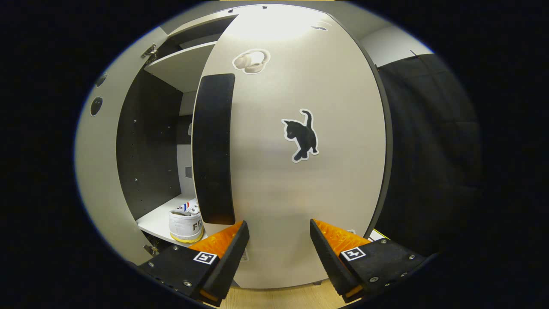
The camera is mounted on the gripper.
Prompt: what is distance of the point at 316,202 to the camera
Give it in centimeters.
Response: 14.8 cm.

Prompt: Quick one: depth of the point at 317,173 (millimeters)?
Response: 144 mm.

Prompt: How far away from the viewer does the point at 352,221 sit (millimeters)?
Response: 158 mm.

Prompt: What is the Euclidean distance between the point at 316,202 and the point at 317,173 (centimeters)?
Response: 4.1 cm.

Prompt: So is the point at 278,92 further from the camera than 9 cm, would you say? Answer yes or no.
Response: Yes.

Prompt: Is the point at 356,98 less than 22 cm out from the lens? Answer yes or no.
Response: Yes.

